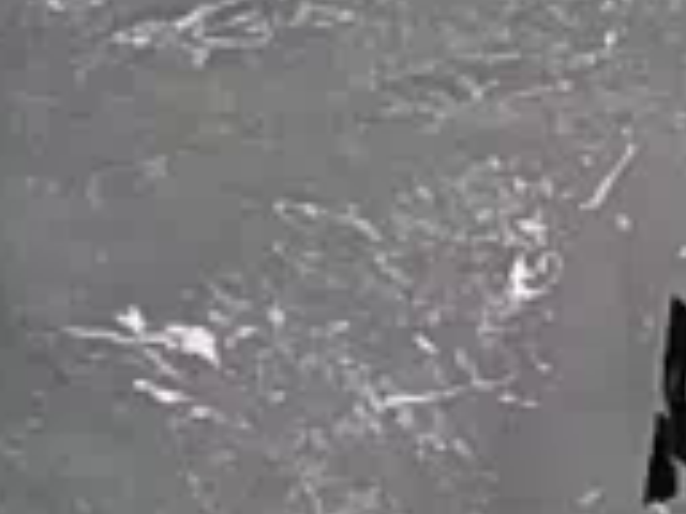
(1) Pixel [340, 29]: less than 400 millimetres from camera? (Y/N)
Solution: Y
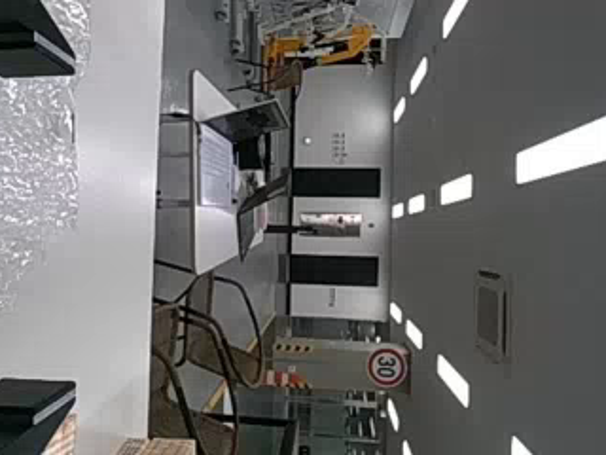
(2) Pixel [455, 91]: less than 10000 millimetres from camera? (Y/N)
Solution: Y
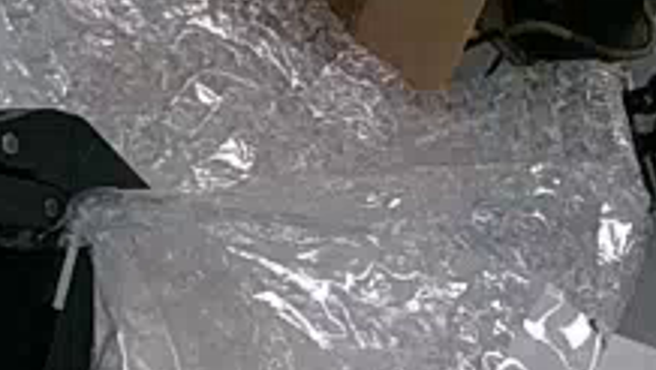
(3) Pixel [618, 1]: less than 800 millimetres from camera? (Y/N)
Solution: N
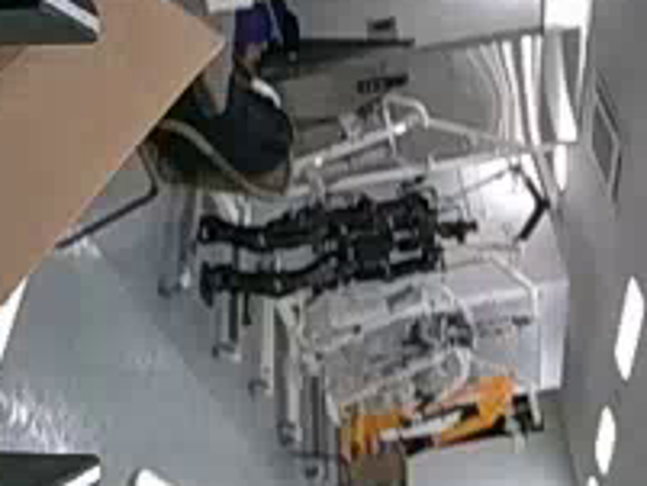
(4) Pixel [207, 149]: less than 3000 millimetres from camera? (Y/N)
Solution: Y
